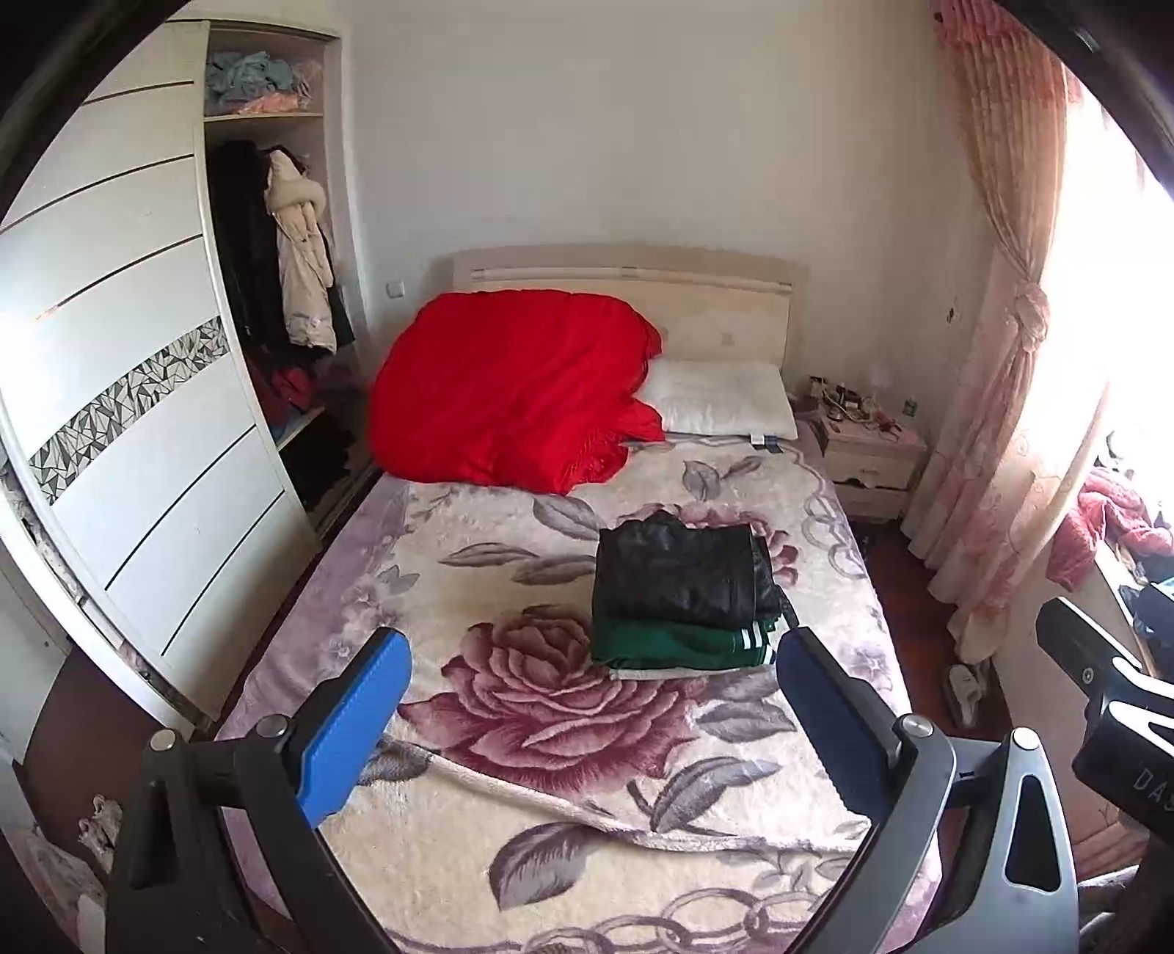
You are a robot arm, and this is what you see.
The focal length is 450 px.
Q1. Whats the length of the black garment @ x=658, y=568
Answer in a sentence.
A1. In real life, the black garment @ x=658, y=568 is about 11.8 in long.

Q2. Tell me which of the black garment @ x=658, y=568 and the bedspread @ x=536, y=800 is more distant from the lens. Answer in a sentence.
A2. Between the black garment @ x=658, y=568 and the bedspread @ x=536, y=800, the one lying at greater depth is the black garment.

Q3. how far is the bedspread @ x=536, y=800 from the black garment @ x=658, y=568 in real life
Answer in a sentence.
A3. In the real scene, the black garment @ x=658, y=568 and the bedspread @ x=536, y=800 are separated by 16.2 in, point to point.

